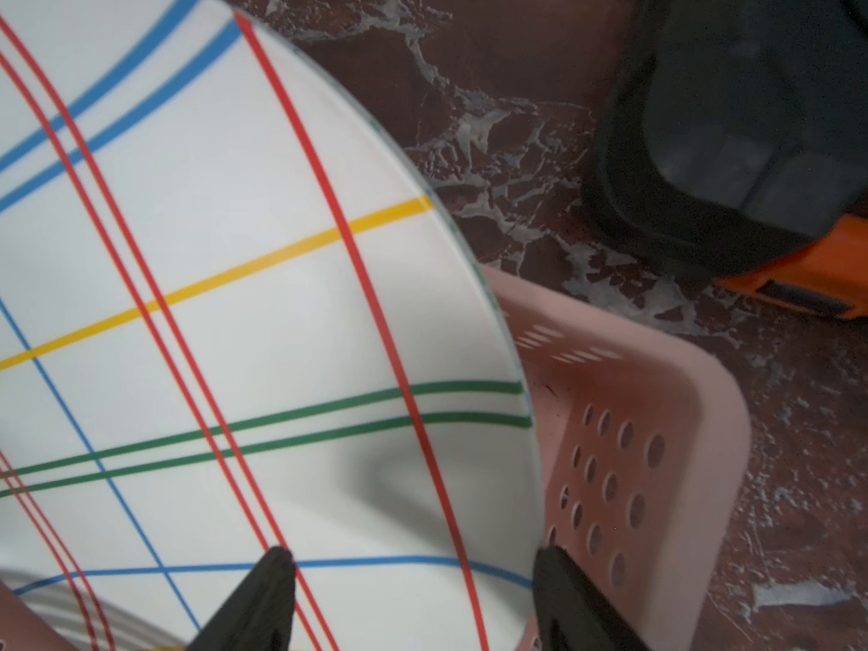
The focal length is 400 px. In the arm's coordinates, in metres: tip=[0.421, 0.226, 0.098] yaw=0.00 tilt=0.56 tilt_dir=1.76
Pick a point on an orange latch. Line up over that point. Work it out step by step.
Orange latch: pixel (867, 270)
Spot straight below the gripper: (421, 539)
Offset right in the image ≈ 0.115 m
Offset up in the image ≈ 0.068 m
Image right, in the arm's axes = (cos(yaw), sin(yaw)) = (cos(0.00), sin(0.00)) = (1.000, 0.000)
Image up, in the arm's axes = (-sin(yaw), cos(yaw)) = (0.000, 1.000)
Move = offset right × image right + offset up × image up = 0.115 × (1.000, 0.000) + 0.068 × (0.000, 1.000) = (0.115, 0.068) m
Target = tip + move = (0.421, 0.226) + (0.115, 0.068) = (0.536, 0.294) m
Length of the move = √(0.115² + 0.068²) = 0.134 m
Lined up to begin with (within 0.02 m)? 0.134 ≥ 0.02, so no
